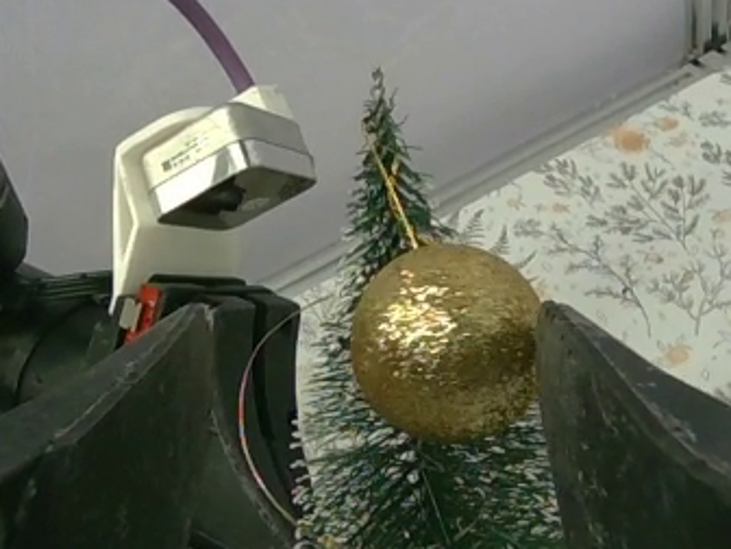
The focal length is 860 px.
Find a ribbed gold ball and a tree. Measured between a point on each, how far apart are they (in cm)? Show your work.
Ribbed gold ball: at (444, 319), depth: about 14.8 cm
Tree: at (405, 519), depth: about 17.6 cm
Offset across the image: about 4.5 cm
Depth offset = 17.6 - 14.8 = 2.8 cm
Distance = sqrt(offset across the image^2 + depth offset^2) = sqrt(4.5^2 + 2.8^2) = 5.3 cm
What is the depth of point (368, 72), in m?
0.738
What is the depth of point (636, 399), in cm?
9.7
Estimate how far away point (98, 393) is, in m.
0.101
